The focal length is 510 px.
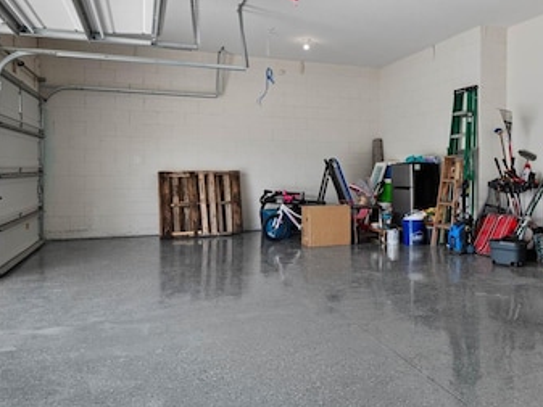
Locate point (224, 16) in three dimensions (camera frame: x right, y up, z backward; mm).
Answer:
(-567, 2432, -6744)

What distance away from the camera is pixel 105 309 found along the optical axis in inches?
166

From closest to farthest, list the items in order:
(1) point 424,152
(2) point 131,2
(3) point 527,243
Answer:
(2) point 131,2 < (3) point 527,243 < (1) point 424,152

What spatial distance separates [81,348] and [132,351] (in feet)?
1.14

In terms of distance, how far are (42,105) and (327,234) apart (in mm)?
4672

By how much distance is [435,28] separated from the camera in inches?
267

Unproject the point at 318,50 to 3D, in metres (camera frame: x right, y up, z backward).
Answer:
(0.81, 2.55, -8.39)

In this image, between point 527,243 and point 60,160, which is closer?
point 527,243

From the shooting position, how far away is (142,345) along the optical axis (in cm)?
333

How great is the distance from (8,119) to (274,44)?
149 inches

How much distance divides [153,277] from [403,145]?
519cm

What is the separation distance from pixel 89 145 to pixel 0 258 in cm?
296

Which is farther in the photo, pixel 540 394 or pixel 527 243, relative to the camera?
pixel 527 243

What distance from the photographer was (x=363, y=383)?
253cm

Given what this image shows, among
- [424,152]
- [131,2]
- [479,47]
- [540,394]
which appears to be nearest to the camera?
[540,394]

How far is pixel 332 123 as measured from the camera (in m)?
9.51

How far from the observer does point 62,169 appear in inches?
336

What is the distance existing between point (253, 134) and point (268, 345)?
6.34 meters

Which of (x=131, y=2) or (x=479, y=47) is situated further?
(x=479, y=47)

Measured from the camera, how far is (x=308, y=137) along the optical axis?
30.9ft

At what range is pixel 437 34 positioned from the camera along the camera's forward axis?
279 inches

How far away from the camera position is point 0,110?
6.02m

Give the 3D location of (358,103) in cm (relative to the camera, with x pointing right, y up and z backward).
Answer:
(170, 193, -962)
